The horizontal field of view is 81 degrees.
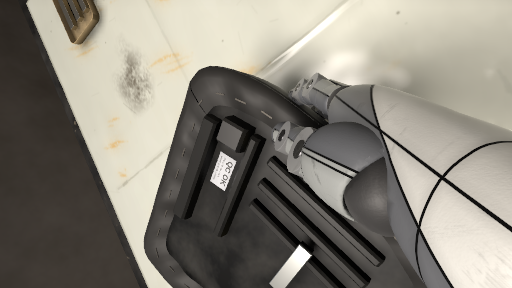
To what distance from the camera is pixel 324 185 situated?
0.311ft

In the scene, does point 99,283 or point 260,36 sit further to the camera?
point 99,283

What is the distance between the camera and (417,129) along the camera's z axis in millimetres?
77

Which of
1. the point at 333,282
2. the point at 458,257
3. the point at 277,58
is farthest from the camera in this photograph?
the point at 277,58

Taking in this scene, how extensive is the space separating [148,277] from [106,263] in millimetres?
1319

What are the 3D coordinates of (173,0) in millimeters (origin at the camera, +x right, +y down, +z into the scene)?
(-108, -189, 398)

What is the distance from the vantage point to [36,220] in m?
1.446

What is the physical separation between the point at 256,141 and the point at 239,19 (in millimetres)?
194

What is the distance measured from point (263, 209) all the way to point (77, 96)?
0.457 m

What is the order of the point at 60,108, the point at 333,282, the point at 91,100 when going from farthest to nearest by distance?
the point at 60,108 > the point at 91,100 > the point at 333,282

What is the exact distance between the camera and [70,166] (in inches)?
66.30

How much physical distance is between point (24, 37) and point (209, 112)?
2.163m

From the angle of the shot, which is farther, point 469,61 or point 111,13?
point 111,13

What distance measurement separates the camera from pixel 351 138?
0.090 metres

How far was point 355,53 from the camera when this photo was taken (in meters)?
0.295

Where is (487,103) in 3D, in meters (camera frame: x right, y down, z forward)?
(0.191, -0.033, 0.249)

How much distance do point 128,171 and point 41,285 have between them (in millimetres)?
1281

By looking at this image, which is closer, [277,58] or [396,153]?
[396,153]

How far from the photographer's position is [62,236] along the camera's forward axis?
4.916 ft

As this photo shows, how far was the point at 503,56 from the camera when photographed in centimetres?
24.0

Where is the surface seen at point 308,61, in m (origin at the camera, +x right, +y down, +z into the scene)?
(0.055, -0.087, 0.319)

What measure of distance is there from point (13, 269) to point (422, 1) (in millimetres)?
1710

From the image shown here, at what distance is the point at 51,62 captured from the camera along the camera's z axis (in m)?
0.560
